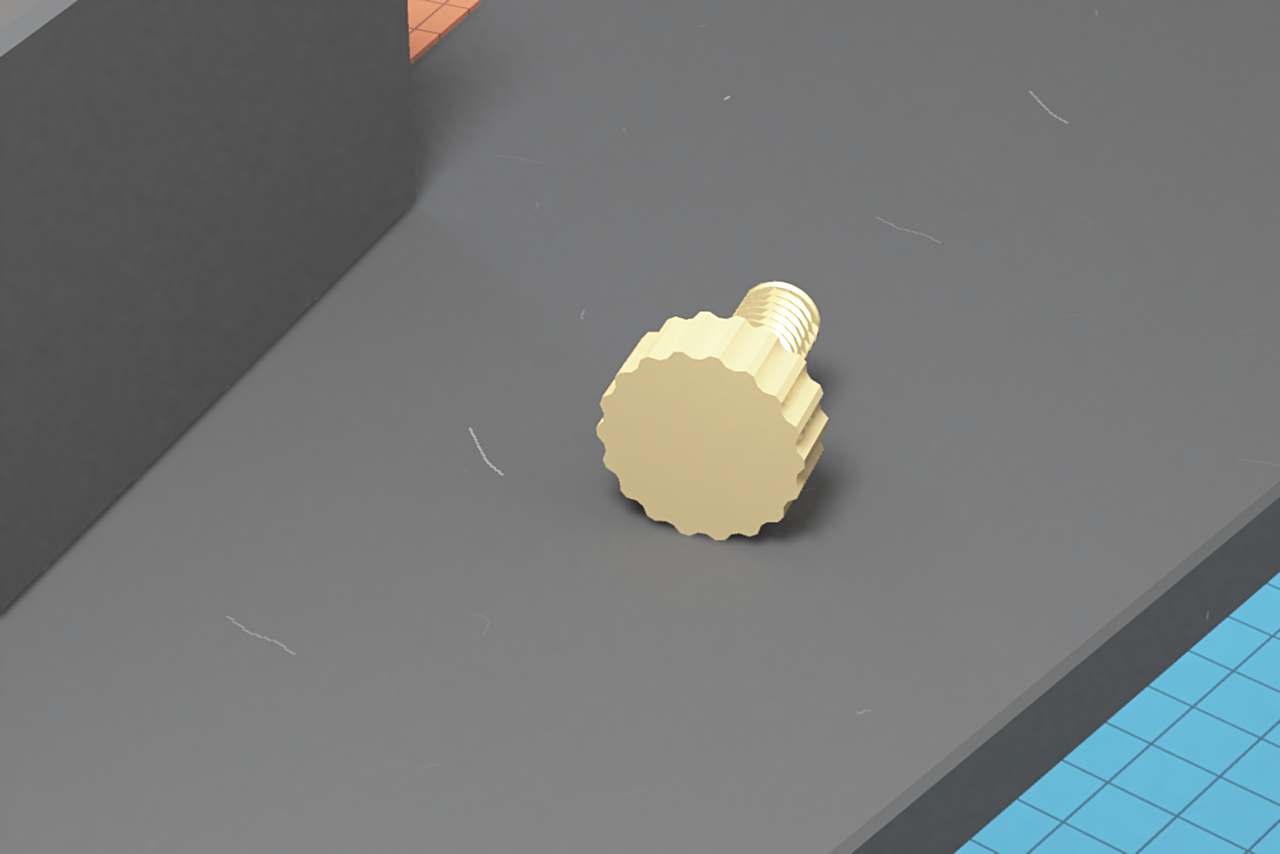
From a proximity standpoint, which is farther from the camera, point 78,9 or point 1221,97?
point 1221,97

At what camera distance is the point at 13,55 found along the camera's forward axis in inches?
23.88

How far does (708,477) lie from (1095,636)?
0.09m

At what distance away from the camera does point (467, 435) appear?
71.1 cm

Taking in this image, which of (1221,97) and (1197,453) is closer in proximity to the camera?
(1197,453)

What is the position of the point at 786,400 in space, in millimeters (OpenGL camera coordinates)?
(32, 6, -652)

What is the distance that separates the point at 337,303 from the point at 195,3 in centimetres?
11.3

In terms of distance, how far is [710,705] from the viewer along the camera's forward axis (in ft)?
2.05

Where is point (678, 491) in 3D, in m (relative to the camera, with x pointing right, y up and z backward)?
(0.009, -0.014, -0.671)

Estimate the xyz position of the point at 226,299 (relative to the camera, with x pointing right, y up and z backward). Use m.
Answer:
(-0.097, 0.030, -0.715)

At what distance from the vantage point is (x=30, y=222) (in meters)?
0.63

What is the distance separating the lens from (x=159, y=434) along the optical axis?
698 millimetres

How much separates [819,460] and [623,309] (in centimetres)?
8.3

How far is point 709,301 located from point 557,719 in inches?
6.81

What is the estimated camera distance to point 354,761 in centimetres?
60.9

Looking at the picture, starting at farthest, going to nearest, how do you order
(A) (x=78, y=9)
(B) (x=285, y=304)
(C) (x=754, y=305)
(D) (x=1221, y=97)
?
(D) (x=1221, y=97) → (B) (x=285, y=304) → (C) (x=754, y=305) → (A) (x=78, y=9)

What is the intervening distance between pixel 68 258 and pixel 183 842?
0.13 m

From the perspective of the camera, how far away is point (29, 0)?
727 millimetres

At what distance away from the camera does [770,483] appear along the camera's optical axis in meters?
0.66

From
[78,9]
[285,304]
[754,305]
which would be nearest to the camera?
[78,9]

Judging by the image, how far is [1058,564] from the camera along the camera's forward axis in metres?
0.67

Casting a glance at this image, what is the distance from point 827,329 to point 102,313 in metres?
0.19

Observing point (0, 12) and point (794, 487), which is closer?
point (794, 487)
